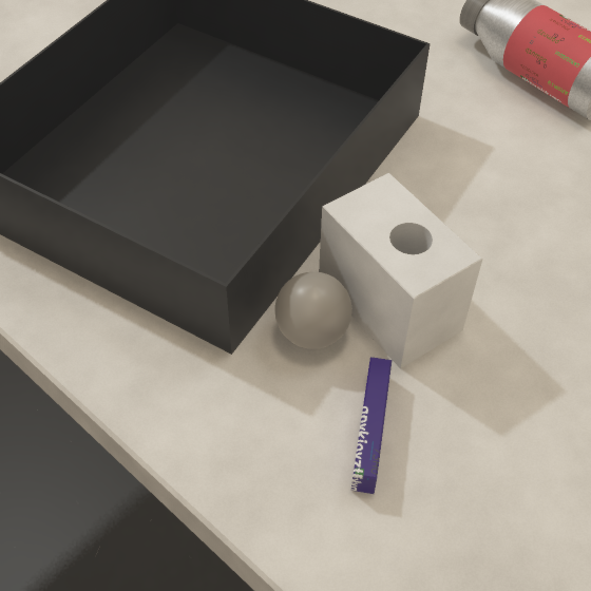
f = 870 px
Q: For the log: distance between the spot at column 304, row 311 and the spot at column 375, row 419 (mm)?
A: about 63 mm
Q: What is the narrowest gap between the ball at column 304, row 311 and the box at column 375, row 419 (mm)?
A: about 19 mm
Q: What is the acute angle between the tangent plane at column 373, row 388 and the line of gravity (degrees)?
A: about 89 deg
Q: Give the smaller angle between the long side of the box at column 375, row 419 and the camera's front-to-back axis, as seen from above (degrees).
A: about 9 deg
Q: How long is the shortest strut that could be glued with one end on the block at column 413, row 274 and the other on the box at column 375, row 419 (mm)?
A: about 8 mm
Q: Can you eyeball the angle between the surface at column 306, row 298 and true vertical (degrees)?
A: about 68 deg
